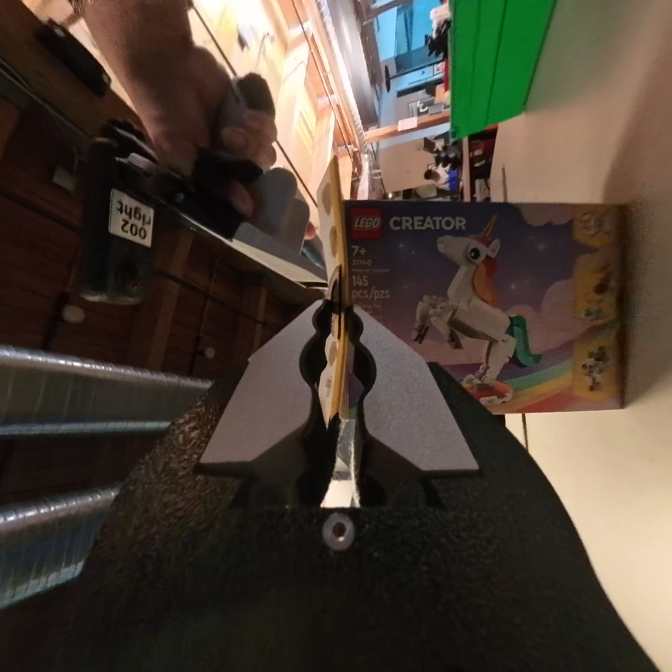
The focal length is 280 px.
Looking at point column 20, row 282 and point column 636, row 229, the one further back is point column 20, row 282.
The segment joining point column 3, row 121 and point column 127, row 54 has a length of 96.8 inches.
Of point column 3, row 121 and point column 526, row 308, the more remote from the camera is point column 3, row 121.
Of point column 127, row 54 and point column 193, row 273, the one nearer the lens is point column 127, row 54.
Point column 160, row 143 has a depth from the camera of 7.2 inches.
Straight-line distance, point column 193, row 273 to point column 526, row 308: 135.4 inches.
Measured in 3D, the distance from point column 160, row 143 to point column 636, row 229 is 12.1 inches.
